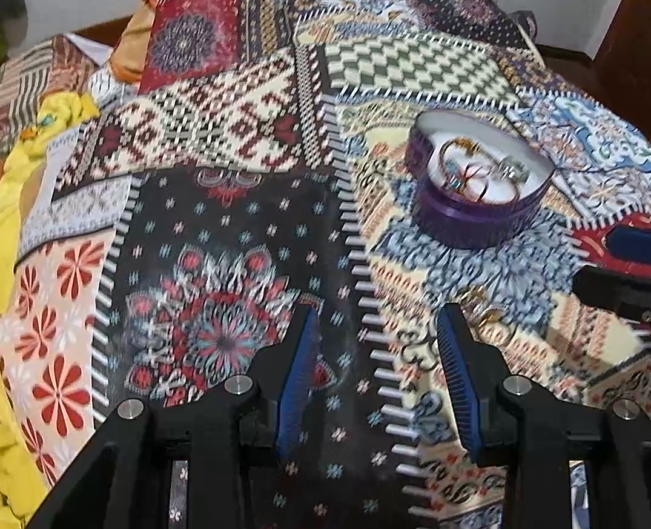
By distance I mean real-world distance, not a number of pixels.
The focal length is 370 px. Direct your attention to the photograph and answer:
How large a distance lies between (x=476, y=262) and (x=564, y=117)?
0.254m

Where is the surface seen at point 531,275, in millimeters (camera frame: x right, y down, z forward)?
(116, 9, 189)

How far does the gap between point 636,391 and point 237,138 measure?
0.303m

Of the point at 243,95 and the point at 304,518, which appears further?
the point at 243,95

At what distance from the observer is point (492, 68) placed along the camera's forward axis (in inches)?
13.66

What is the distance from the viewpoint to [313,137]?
0.890 ft

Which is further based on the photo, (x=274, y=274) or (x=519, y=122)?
(x=519, y=122)

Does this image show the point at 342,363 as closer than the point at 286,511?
No

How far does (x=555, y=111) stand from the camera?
31.7 cm

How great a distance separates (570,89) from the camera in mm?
357

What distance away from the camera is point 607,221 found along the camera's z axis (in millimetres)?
220

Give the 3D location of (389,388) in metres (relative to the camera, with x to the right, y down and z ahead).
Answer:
(0.028, 0.059, 0.167)

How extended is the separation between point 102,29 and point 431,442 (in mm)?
1011

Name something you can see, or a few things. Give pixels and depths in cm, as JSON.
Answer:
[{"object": "purple heart-shaped tin", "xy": [475, 188], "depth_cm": 19.8}]

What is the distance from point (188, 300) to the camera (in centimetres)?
18.1

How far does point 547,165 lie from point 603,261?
7.5 centimetres

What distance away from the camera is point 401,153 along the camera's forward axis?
25.0 cm

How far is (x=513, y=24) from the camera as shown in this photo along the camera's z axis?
602 mm
